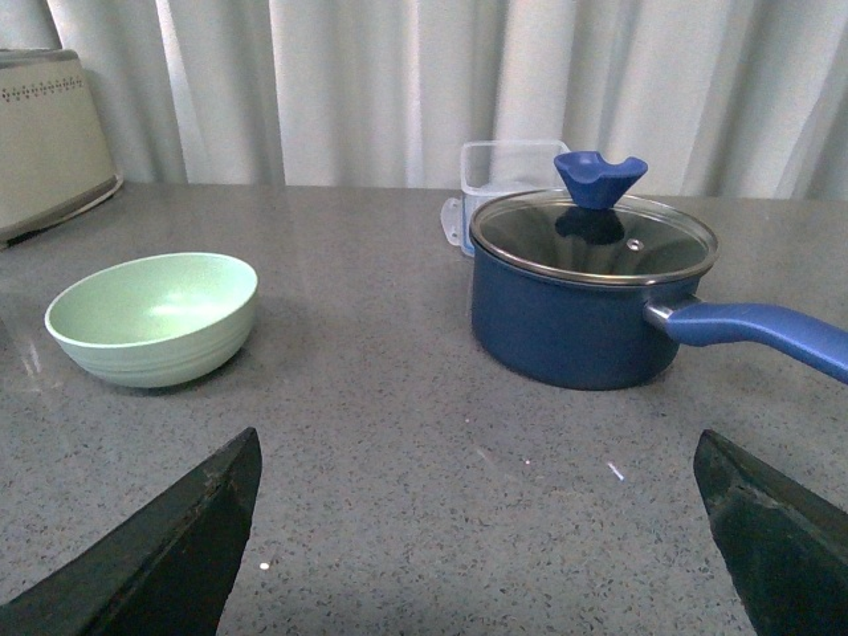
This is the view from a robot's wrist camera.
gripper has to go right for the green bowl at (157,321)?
No
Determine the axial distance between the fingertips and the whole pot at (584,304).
The whole pot at (584,304) is 21.1 centimeters ahead.
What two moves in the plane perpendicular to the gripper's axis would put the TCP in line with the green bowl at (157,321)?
Move the gripper 22.1 centimeters left and 13.6 centimeters down.
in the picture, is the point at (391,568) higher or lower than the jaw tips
In the picture, the point at (391,568) appears lower than the jaw tips.
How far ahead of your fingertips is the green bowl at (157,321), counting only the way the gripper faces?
The green bowl at (157,321): 28.4 centimeters.
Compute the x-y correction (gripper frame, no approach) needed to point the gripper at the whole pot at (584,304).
To line the gripper up with the whole pot at (584,304) in its own frame, it should move 9.0 centimeters right and 8.1 centimeters down.
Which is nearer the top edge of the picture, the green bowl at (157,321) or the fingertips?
The green bowl at (157,321) is nearer the top of the picture than the fingertips.
